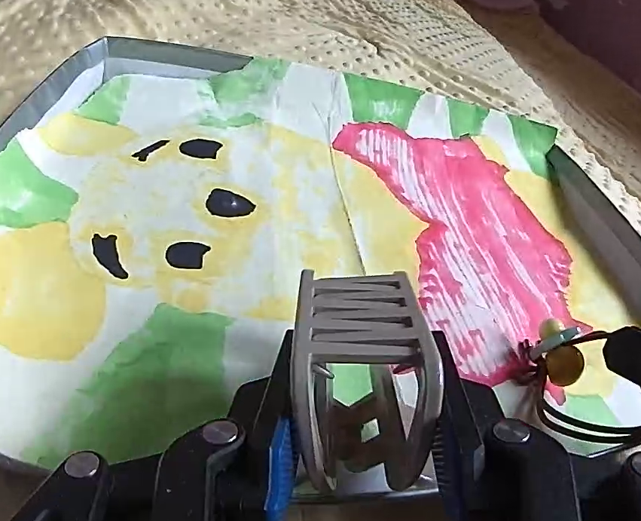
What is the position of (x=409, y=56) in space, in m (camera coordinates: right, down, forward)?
(0.094, -0.221, 0.465)

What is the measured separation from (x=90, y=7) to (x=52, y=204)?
0.274 m

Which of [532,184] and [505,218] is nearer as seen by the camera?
[505,218]

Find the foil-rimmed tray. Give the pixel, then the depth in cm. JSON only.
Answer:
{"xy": [621, 230], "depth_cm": 26.1}

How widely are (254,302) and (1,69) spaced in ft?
0.792

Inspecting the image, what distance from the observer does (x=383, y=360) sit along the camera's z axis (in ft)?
0.329

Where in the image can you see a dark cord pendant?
(561, 358)

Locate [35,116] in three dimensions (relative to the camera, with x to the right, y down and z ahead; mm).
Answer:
(-135, -63, 179)

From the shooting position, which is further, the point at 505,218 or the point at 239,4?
the point at 239,4

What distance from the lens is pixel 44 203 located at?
166mm

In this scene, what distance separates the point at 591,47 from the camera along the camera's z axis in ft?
3.703

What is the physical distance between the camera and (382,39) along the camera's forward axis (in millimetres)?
474

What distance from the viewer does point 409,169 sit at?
10.95 inches

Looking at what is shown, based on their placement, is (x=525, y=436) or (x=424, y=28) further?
(x=424, y=28)

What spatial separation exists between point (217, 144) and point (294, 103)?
65 millimetres

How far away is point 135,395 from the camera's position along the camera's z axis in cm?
13.1

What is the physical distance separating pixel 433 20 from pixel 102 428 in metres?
0.712

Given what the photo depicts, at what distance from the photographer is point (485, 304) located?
207 millimetres

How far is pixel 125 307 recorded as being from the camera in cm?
15.2
